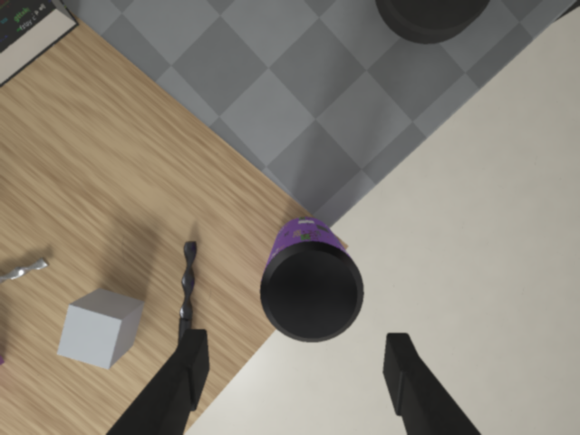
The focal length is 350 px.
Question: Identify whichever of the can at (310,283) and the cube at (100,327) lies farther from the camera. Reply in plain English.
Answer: Between the can at (310,283) and the cube at (100,327), the object deeper in the scene is the cube.

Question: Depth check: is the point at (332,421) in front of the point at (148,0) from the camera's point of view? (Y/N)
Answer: N

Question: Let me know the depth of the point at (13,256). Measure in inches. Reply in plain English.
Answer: The depth of the point at (13,256) is 12.4in.

